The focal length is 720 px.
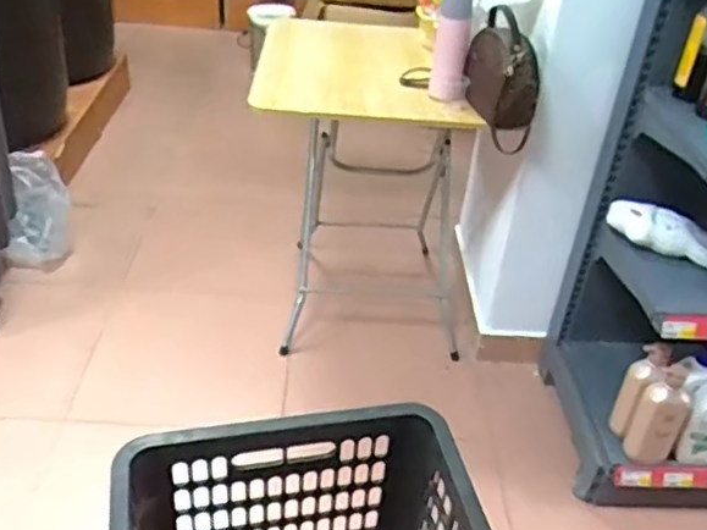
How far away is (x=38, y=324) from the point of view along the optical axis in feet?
6.21

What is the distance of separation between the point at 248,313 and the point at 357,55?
29.36 inches

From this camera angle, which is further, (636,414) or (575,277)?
(575,277)

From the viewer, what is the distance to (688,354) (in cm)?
139.3

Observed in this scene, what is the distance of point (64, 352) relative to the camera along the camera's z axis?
182.6cm

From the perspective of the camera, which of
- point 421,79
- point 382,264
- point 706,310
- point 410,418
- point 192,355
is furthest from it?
point 382,264

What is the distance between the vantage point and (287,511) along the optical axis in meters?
0.85

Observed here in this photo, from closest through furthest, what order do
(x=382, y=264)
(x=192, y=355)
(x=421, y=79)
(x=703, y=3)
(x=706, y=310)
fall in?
(x=703, y=3) → (x=706, y=310) → (x=421, y=79) → (x=192, y=355) → (x=382, y=264)

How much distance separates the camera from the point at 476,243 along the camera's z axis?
78.81 inches

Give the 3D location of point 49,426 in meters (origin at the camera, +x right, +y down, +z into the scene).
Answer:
(-0.675, 0.359, 1.617)

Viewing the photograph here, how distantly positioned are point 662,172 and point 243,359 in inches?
44.01

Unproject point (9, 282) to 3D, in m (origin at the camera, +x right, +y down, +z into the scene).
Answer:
(-0.969, 0.050, 2.047)

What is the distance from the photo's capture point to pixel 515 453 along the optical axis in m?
1.61

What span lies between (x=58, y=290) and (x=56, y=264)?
0.14 m

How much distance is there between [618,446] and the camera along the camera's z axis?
1.52 m

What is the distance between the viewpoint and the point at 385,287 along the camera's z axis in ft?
7.09

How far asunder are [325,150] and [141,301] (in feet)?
2.19

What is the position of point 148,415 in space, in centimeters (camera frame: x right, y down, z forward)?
(-50.2, 36.9, 177.8)

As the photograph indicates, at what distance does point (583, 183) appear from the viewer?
5.201ft

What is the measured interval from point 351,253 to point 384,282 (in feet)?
0.46

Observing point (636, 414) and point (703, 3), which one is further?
point (636, 414)

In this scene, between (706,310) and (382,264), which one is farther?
(382,264)

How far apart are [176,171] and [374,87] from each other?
4.129 feet
